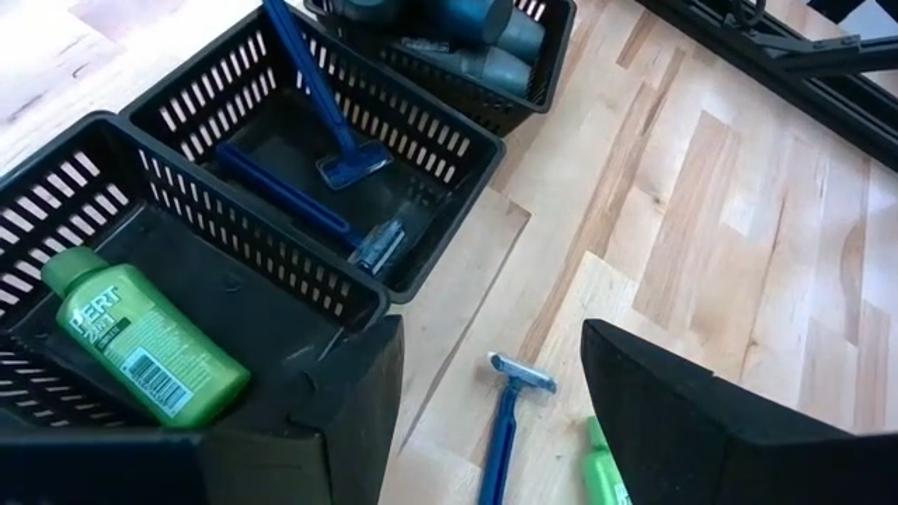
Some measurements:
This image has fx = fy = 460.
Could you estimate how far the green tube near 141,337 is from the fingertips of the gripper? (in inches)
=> ~6.7 in
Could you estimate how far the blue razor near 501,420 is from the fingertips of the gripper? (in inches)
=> ~6.2 in
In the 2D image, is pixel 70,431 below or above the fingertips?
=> below
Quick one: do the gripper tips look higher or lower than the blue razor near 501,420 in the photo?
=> higher
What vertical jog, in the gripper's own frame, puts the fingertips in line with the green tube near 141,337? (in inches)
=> down by 1.7 in
